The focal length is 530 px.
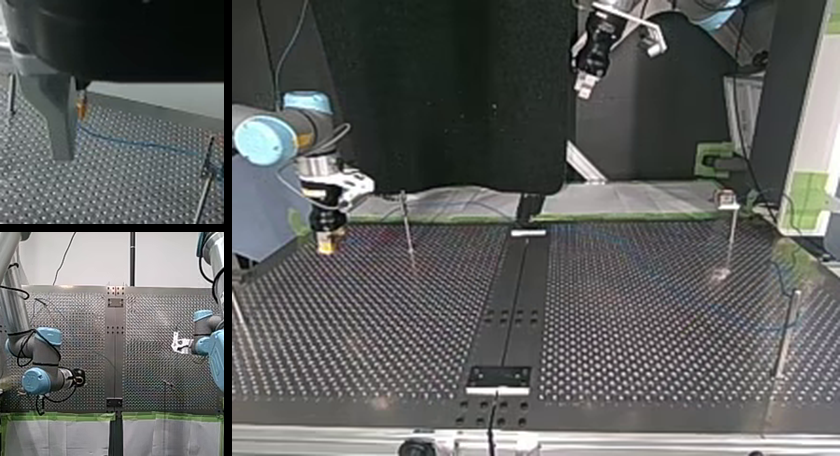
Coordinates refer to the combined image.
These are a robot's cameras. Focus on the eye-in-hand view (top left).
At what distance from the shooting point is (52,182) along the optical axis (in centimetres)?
80.7

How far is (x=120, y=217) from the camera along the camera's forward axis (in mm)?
760

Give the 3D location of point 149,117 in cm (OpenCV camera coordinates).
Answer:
(7.3, 1.0, 105.1)

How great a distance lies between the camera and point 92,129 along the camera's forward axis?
96.8 cm

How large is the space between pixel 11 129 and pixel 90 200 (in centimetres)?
22.0

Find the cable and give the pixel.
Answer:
[141, 143]

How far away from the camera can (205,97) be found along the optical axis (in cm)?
136.8

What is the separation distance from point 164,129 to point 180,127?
0.04m

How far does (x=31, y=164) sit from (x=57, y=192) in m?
0.08

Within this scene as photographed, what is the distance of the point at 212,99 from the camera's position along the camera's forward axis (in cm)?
136.9

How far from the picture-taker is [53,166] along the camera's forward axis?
2.771 feet

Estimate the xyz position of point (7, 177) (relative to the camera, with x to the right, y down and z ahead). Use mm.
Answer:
(-155, 98, 801)

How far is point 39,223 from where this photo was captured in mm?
722

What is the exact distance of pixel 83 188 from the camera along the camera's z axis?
0.81 m
